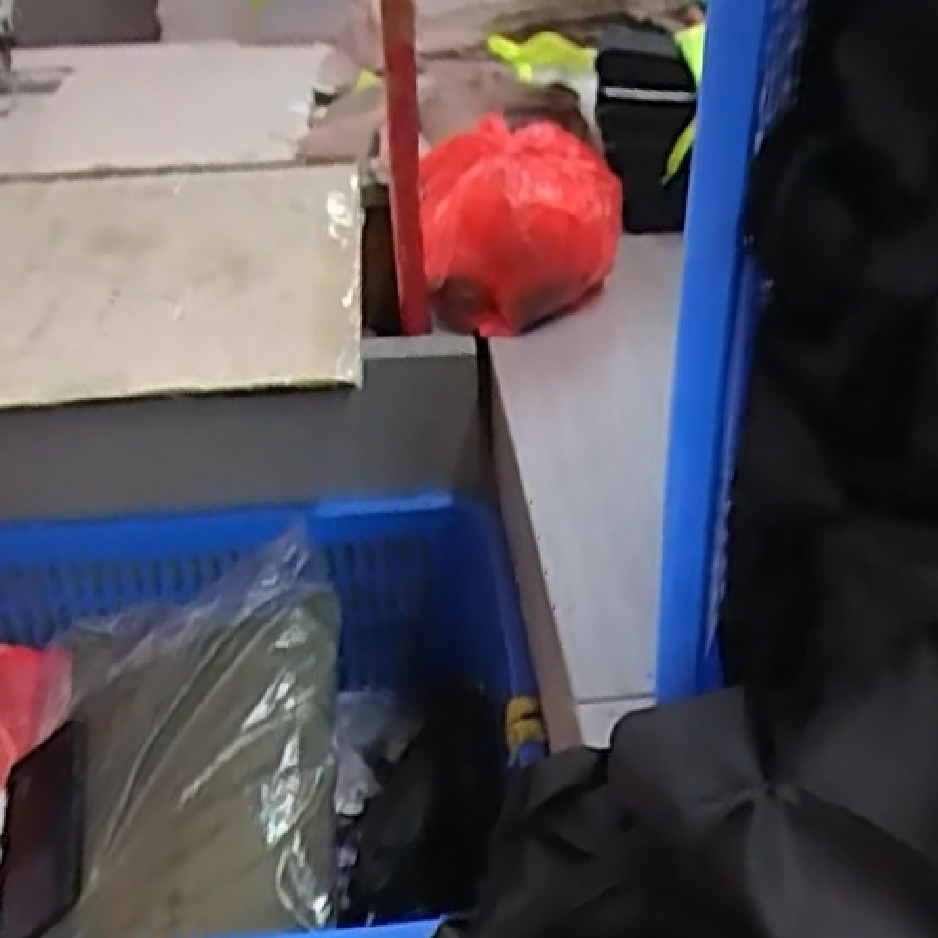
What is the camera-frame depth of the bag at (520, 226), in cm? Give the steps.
Edge pixels: (498, 116), (498, 337)
True span across the view ≈ 19.0 cm
Apparent span = 337 - 116 = 221 px
Focal length ≈ 1180 px
Distance from the camera = focal length × true span / apparent span = 1180 × 19.0 / 221 = 101.4 cm
